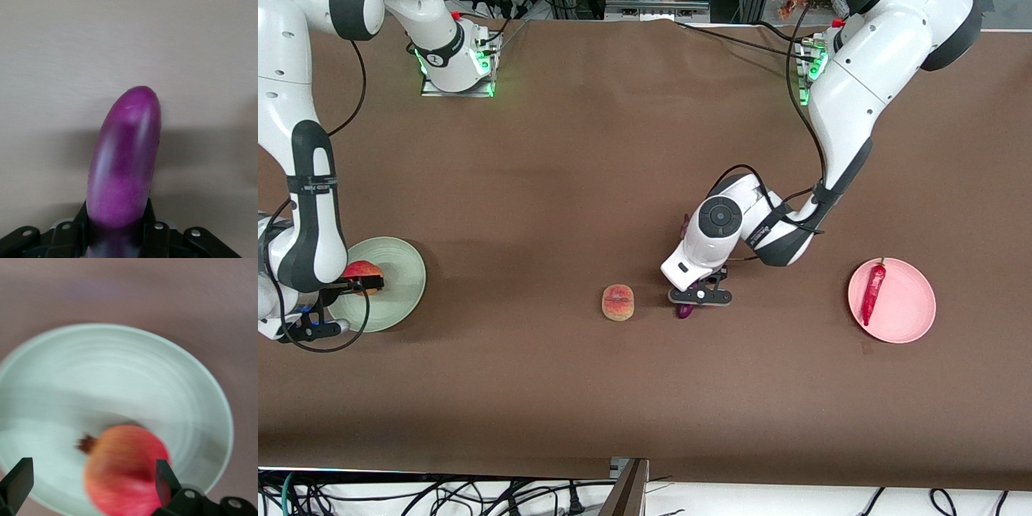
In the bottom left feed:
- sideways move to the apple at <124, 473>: 2 centimetres to the right
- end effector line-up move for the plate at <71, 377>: 2 centimetres to the left, 7 centimetres up
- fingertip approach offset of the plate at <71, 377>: 4 centimetres
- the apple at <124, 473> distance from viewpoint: 15 centimetres
